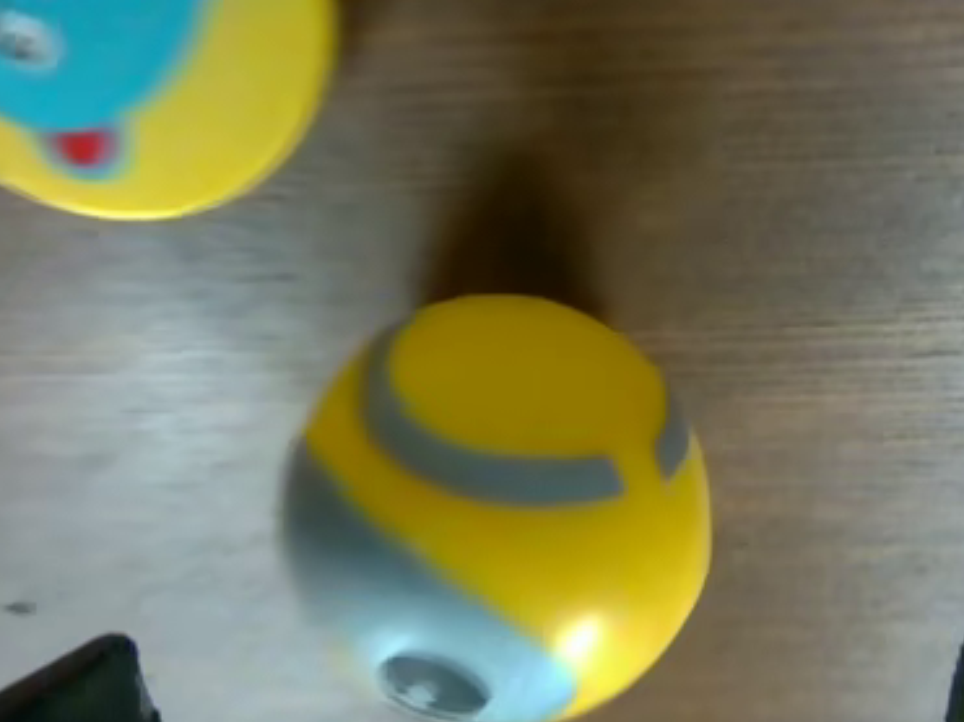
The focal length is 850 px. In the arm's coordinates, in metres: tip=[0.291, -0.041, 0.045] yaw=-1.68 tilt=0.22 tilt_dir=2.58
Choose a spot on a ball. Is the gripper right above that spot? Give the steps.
Ball: pixel (497, 512)
Going straight down, the gripper lands at: (552, 665)
Gap right in the image ≈ -0.007 m
Gap up in the image ≈ 0.016 m
Image right, in the arm's axes = (cos(yaw), sin(yaw)) = (cos(-1.68), sin(-1.68)) = (-0.109, -0.994)
Image up, in the arm's axes = (-sin(yaw), cos(yaw)) = (0.994, -0.109)
Move = gap right * image right + gap up * image up = -0.007 * (-0.109, -0.994) + 0.016 * (0.994, -0.109) = (0.017, 0.005) m
Goal = tip + move = (0.291, -0.041) + (0.017, 0.005) = (0.308, -0.036) m
Distance to move = sqrt(0.017^2 + 0.005^2) = 0.018 m
Lined up (within 0.02 m)? 0.018 < 0.02, so yes
